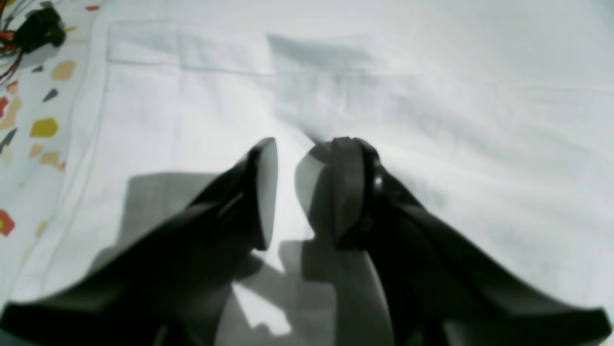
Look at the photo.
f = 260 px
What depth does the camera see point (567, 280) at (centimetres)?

It's 11.5 centimeters away.

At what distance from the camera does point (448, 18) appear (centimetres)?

It's 17.0 centimeters away.

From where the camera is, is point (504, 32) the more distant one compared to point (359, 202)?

yes

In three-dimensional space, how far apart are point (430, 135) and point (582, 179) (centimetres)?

approx 8.2 centimeters

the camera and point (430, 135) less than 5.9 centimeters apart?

no

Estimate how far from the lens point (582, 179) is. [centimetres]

13.5 centimeters, roughly.

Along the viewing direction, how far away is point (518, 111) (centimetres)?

About 14.8 centimeters from the camera.

